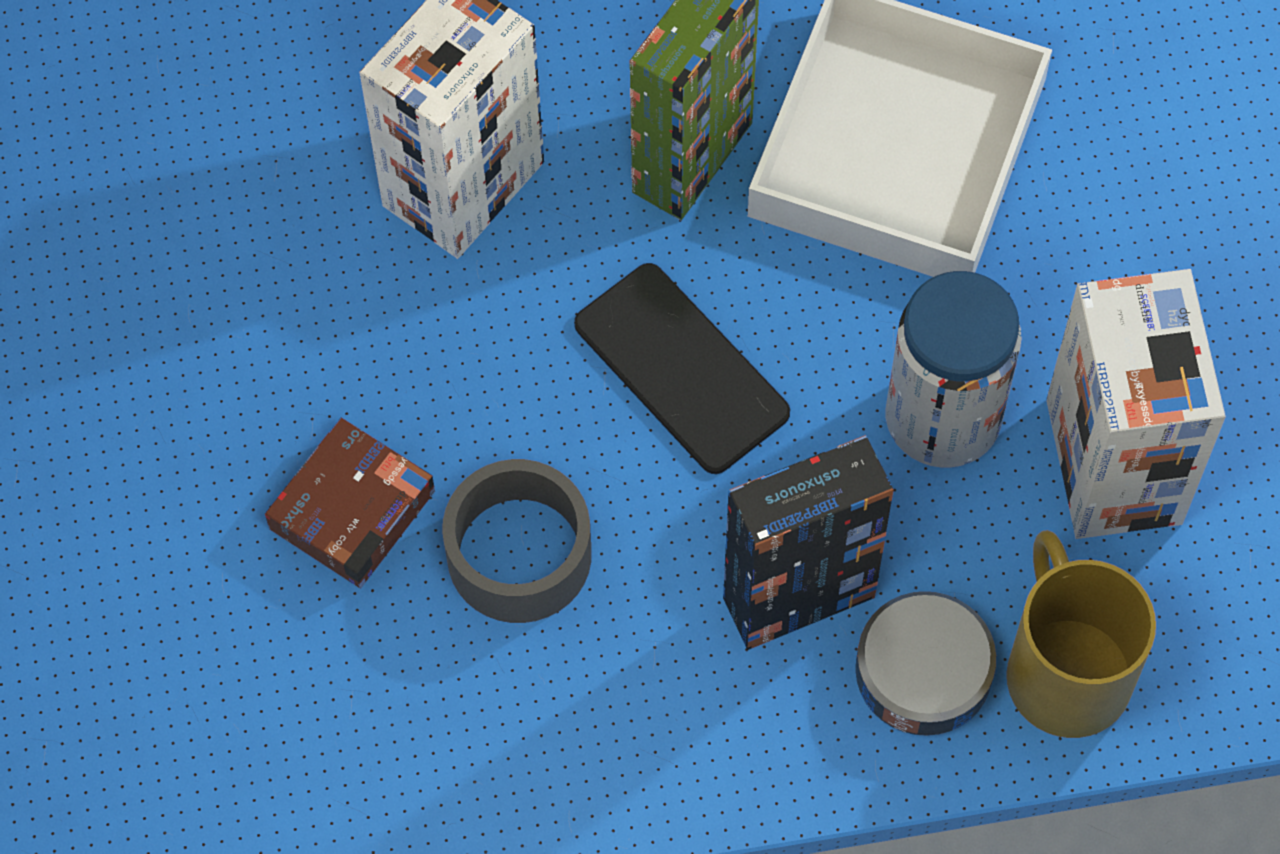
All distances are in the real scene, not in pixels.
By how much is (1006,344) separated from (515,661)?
365 millimetres

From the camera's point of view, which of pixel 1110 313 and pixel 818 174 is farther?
pixel 818 174

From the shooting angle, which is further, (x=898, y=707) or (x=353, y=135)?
(x=353, y=135)

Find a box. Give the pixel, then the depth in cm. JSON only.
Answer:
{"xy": [350, 502], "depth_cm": 200.6}

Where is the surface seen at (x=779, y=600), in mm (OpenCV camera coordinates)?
(85, 105, 1934)

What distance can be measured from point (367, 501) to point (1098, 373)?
46.6 cm

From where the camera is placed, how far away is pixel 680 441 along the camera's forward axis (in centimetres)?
204.5

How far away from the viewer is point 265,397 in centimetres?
206.6

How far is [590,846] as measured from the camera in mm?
1944

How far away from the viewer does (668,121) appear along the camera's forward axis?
6.571ft

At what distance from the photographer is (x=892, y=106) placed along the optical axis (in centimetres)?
214.6

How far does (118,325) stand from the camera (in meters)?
2.088

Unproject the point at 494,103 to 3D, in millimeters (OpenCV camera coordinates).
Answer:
(-91, -202, 1993)

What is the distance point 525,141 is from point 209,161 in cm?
22.1

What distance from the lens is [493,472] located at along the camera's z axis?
1992mm

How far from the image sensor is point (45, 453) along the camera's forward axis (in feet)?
6.730

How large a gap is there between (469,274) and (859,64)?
304 millimetres
